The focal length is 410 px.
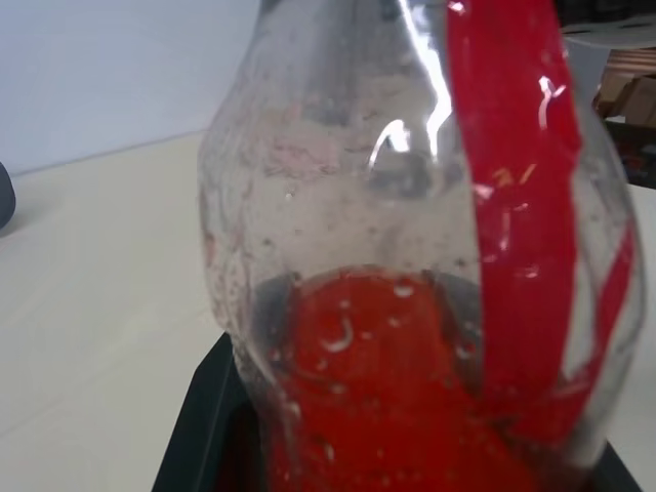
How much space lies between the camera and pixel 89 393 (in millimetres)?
241

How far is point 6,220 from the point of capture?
389 millimetres

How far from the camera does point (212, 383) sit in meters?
0.066

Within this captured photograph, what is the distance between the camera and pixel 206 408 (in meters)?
0.063

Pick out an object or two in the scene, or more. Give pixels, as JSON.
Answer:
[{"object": "red label strip", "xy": [514, 186]}, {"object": "drink", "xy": [384, 399]}]

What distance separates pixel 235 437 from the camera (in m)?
0.062

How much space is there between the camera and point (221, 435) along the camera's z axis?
5.9cm
